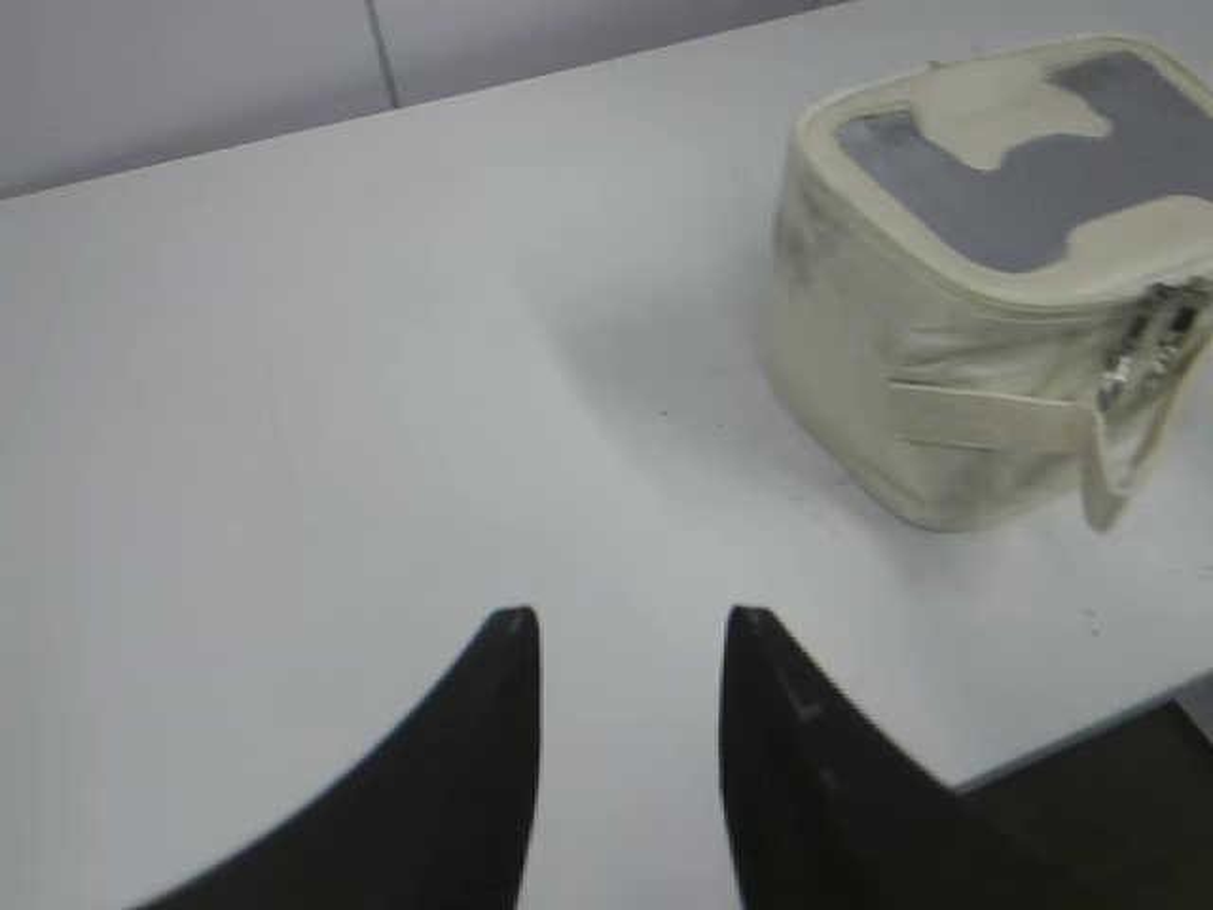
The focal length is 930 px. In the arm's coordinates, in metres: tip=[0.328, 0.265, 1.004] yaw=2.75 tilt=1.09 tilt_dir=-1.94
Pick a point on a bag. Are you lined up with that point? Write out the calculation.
Bag: pixel (992, 327)
Going straight down, the gripper lands: below the image
Offset right in the image ≈ 0.132 m
Offset up in the image ≈ 0.197 m
Image right, in the arm's axes = (cos(yaw), sin(yaw)) = (cos(2.75), sin(2.75)) = (-0.924, 0.382)
Image up, in the arm's axes = (-sin(yaw), cos(yaw)) = (-0.382, -0.924)
Move = offset right · image right + offset up · image up = 0.132 · (-0.924, 0.382) + 0.197 · (-0.382, -0.924) = (-0.197, -0.132) m
Target = tip + move = (0.328, 0.265) + (-0.197, -0.132) = (0.131, 0.133) m
Distance to move = √((-0.197)² + (-0.132)²) = 0.237 m
Lined up (within 0.02 m)? 0.237 ≥ 0.02, so no
